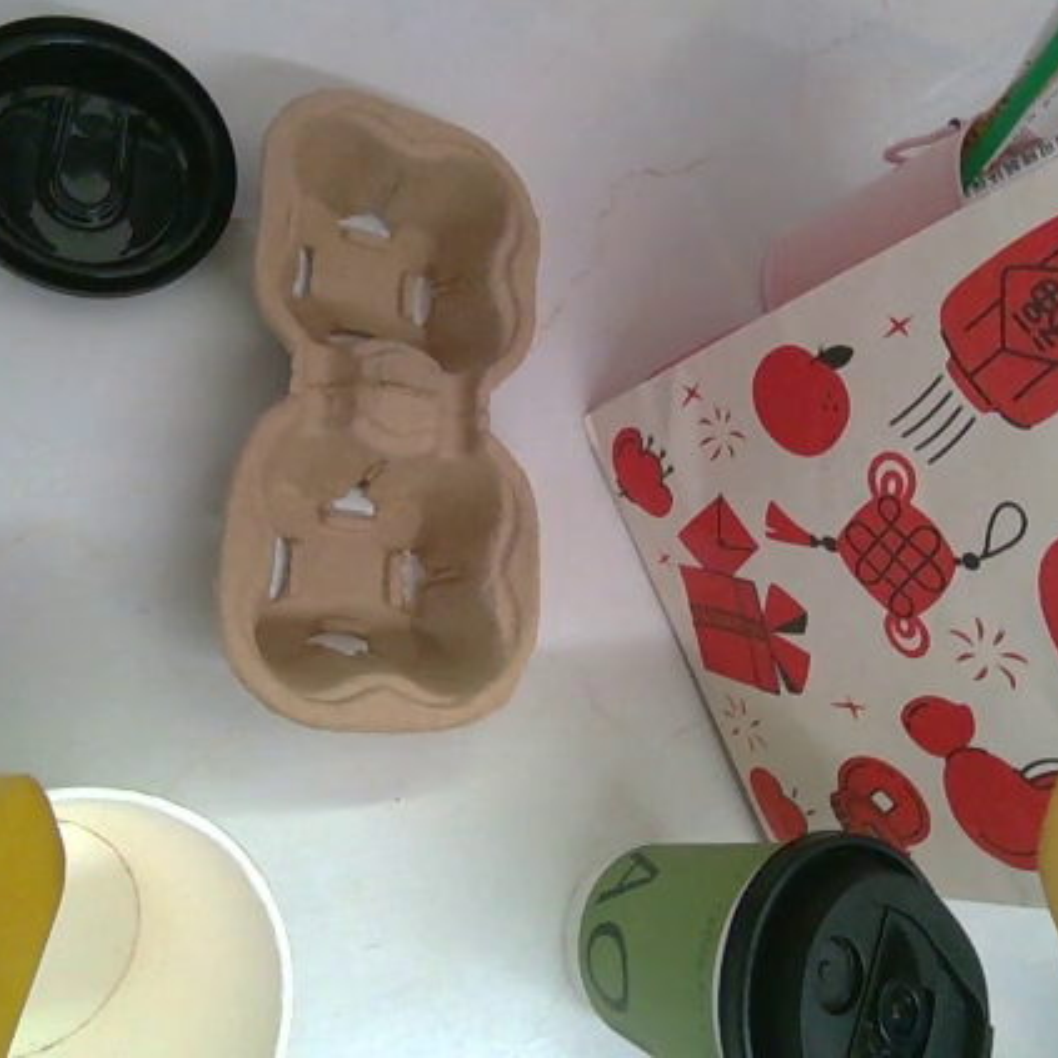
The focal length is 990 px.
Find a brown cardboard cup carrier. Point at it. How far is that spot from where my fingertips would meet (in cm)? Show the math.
Where the fingertips would meet: at (547, 822), depth ≈ 9.4 cm
Brown cardboard cup carrier: at (376, 569), depth ≈ 34.7 cm
Ahead = object depth - fingertip depth = 34.7 - 9.4 = 25.3 cm
Right of the fingertips ≈ -5.6 cm
Down from the fingertips ≈ 0.5 cm
Straight-line distance = √(ahead² + right² + down²) = √(25.3² + (-5.6)² + 0.5²) = 25.9 cm
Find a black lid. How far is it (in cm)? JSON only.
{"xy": [83, 158], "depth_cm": 32.3}
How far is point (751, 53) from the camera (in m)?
0.525
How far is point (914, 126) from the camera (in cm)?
58.9
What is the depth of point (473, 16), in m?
0.433
